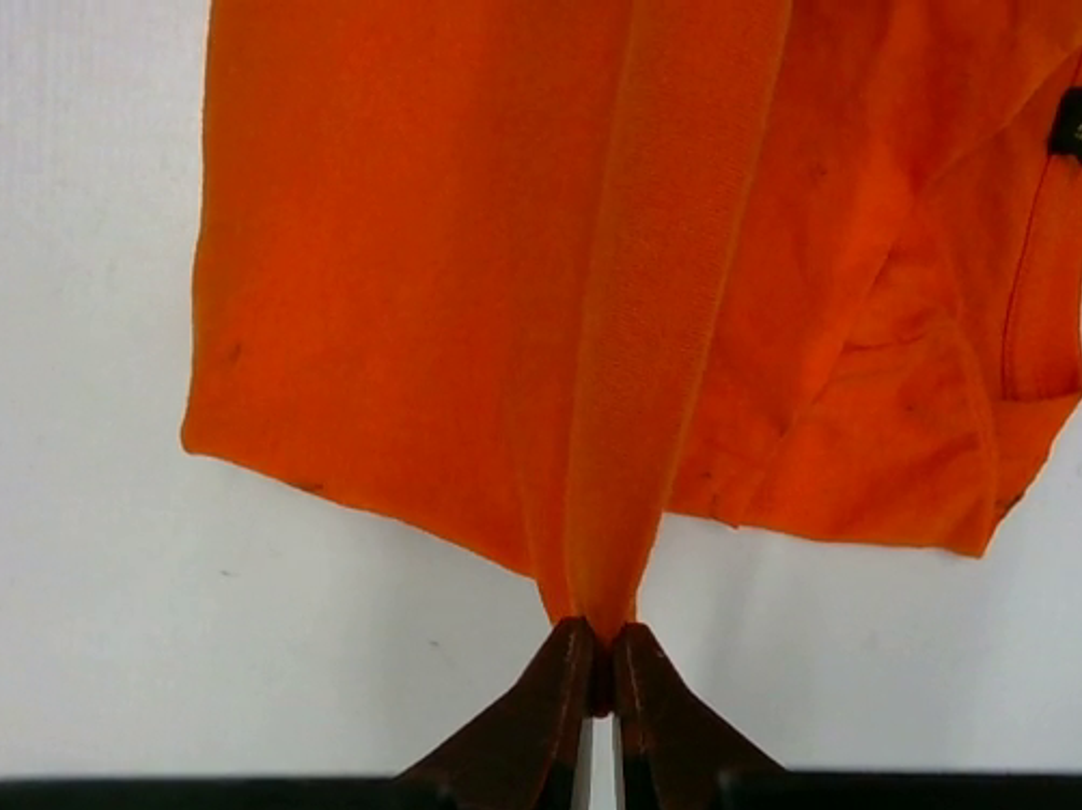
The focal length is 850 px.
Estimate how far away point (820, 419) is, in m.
0.25
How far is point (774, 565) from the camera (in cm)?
27.1
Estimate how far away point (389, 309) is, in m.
0.23
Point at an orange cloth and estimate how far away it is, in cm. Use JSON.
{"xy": [561, 270], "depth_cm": 21.4}
